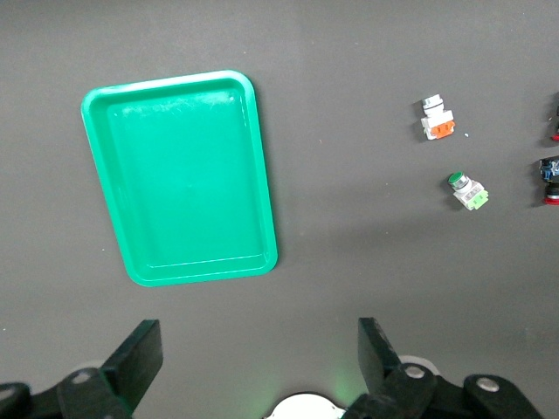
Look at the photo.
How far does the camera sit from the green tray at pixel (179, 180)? 56.3 cm
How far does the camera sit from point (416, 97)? 52.4 cm
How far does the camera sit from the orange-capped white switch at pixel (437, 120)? 50.8 cm
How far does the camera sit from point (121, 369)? 11.6 cm
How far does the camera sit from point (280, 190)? 56.8 cm
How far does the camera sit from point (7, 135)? 54.5 cm
